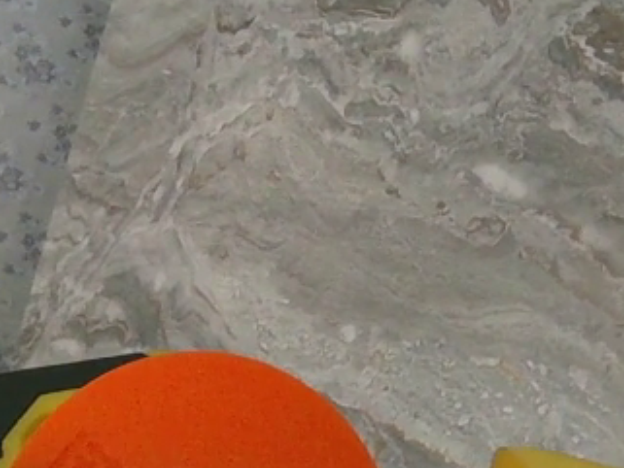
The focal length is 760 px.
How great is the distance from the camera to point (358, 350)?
41.5 cm

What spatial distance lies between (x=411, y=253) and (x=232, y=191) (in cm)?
15.9

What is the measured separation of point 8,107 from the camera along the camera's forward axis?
2.331 feet

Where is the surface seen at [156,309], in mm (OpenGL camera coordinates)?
(-111, -54, -536)

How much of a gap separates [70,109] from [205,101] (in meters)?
0.255

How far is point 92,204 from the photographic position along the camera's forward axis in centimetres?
63.6

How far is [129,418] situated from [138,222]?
503 millimetres

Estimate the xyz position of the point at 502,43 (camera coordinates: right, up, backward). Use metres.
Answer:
(0.101, 0.102, -0.414)

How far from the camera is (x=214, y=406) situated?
0.094 meters

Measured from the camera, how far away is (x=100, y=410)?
93 mm

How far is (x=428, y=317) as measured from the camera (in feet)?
1.293

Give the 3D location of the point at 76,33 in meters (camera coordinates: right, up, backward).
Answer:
(-0.246, 0.210, -0.766)

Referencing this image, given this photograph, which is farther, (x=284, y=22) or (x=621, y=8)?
(x=284, y=22)

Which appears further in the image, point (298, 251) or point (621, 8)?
point (298, 251)

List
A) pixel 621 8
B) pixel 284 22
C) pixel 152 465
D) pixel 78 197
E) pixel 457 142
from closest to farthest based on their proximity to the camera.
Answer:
pixel 152 465, pixel 621 8, pixel 457 142, pixel 284 22, pixel 78 197

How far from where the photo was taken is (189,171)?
0.558 metres

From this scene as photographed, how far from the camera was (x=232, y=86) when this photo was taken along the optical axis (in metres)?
0.557

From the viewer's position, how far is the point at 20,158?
72.0 centimetres

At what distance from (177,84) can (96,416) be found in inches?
21.17

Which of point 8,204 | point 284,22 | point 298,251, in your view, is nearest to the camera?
point 298,251

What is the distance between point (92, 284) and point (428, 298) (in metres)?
0.311

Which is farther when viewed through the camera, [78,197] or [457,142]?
[78,197]

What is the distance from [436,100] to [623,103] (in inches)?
4.01
